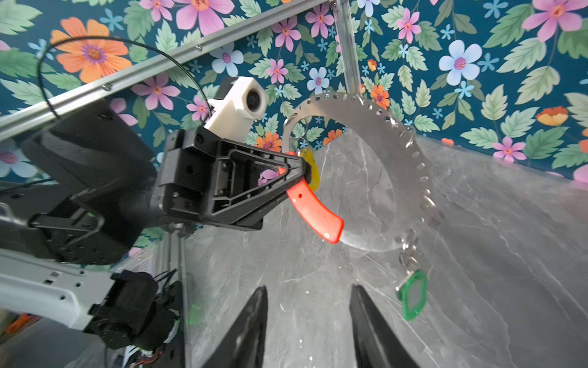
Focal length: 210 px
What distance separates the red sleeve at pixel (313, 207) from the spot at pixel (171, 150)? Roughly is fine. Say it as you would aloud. Twelve centimetres.
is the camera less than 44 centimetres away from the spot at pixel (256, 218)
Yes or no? Yes.
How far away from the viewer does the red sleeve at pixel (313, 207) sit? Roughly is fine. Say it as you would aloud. Fifteen centimetres.
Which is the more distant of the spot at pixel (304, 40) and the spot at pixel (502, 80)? The spot at pixel (304, 40).
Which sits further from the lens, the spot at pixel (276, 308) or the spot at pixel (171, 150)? The spot at pixel (276, 308).
